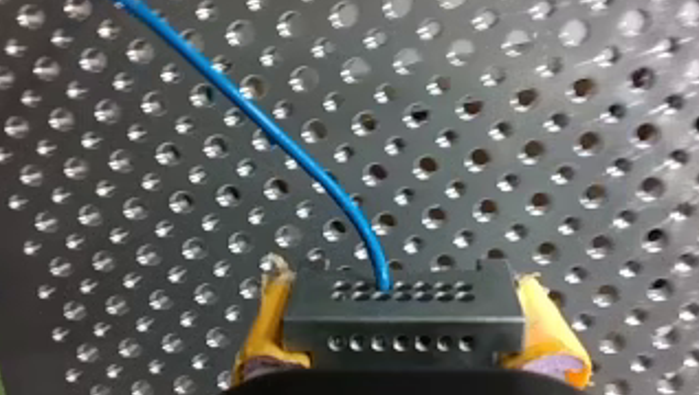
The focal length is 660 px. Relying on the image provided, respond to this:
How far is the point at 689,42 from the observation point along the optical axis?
225mm

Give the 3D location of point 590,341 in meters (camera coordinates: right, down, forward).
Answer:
(0.095, 0.057, 0.255)

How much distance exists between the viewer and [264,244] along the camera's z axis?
270mm

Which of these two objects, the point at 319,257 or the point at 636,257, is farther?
the point at 319,257

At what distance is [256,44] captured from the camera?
0.823 feet

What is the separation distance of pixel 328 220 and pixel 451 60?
3.07 inches

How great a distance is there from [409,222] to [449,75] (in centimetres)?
5.8

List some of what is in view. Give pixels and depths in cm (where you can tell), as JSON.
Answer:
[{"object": "black connector", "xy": [403, 328], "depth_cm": 10.7}, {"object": "blue cable", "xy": [251, 113]}]

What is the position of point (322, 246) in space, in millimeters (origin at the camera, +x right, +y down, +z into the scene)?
(-11, 20, 266)

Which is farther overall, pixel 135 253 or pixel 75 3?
pixel 135 253

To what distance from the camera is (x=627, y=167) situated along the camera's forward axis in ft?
0.783

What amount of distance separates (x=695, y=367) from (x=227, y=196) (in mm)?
197

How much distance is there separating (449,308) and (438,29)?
0.507 ft

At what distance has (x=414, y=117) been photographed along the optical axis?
25.0 cm

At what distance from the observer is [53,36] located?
0.866 feet

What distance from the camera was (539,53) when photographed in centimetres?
23.4

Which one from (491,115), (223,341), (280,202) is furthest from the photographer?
(223,341)

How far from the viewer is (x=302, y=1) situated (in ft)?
0.801
